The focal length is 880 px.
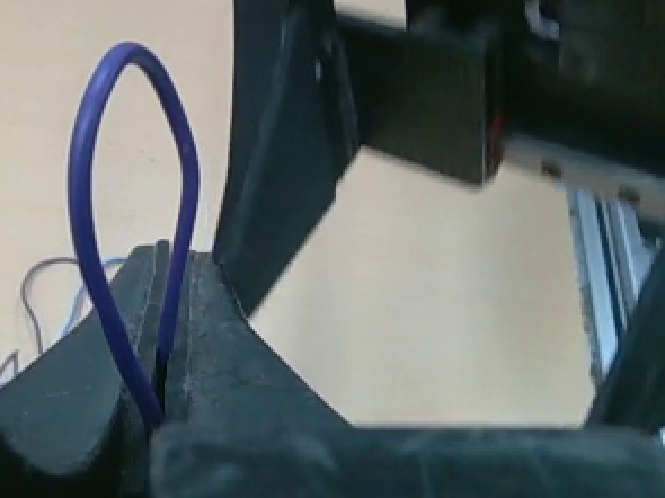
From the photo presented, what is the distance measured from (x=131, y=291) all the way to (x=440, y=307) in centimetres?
38.8

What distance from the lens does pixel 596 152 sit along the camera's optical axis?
0.777 ft

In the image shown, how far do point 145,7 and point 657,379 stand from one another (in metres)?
0.510

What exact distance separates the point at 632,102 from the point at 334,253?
0.965ft

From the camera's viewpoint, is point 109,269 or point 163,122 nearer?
point 109,269

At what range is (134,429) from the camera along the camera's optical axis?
0.253ft

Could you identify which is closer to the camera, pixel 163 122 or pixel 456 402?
pixel 456 402

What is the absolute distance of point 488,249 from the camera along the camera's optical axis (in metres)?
0.523

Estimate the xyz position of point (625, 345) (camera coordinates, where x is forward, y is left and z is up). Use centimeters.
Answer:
(18.1, -5.6, -1.8)

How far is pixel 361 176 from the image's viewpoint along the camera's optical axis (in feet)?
1.779

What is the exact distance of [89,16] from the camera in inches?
23.51

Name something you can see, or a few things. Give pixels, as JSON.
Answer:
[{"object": "hair-thin violet cable", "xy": [134, 52]}]

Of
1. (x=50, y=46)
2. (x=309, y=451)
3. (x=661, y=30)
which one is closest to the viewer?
(x=309, y=451)

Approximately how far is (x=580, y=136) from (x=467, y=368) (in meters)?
0.254

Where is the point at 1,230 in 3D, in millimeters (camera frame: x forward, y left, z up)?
(486, 189, 10)

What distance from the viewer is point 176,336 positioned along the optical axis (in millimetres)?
101

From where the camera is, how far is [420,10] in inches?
9.04

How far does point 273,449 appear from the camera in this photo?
3.4cm
